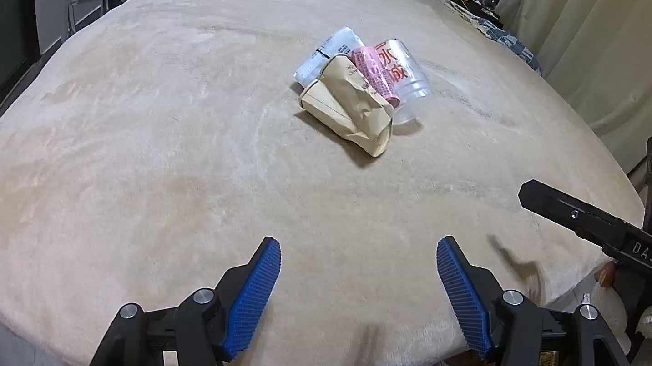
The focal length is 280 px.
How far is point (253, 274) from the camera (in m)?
0.091
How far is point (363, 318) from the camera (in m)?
0.167
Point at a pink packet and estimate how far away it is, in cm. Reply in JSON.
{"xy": [366, 61], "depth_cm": 25.0}
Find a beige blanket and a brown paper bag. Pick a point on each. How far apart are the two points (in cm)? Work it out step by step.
Beige blanket: pixel (161, 145), depth ~ 18.0 cm
Brown paper bag: pixel (341, 97), depth ~ 24.5 cm
Offset in the image plane ~ 14.7 cm
Depth offset = 24.5 - 18.0 = 6.5 cm
Total distance = sqrt(offset in the image plane**2 + depth offset**2) = sqrt(14.7**2 + 6.5**2) = 16.1 cm
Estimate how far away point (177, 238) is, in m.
0.148
